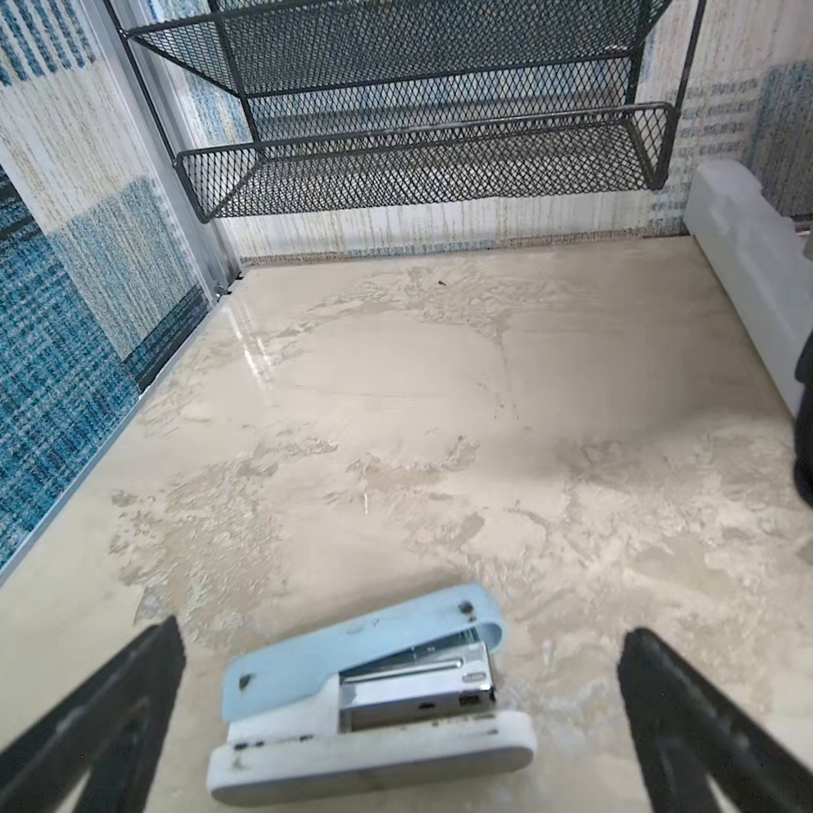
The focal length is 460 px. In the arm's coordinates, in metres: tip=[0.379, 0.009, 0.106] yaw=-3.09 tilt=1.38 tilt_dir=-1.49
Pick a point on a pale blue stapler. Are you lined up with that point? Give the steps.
Pale blue stapler: pixel (365, 693)
Spot straight below the gripper: (434, 759)
Error right in the picture ~ -0.023 m
Error up in the picture ~ 0.019 m
Picture right, in the arm's axes = (cos(yaw), sin(yaw)) = (cos(-3.09), sin(-3.09)) = (-0.999, -0.052)
Picture up, in the arm's axes = (-sin(yaw), cos(yaw)) = (0.052, -0.999)
Move = error right * picture right + error up * picture up = -0.023 * (-0.999, -0.052) + 0.019 * (0.052, -0.999) = (0.024, -0.018) m
New position = tip + move = (0.379, 0.009) + (0.024, -0.018) = (0.403, -0.009) m
Length of the move = sqrt(0.024**2 + (-0.018)**2) = 0.030 m
Lined up (within 0.02 m)? 0.030 >= 0.02, so no
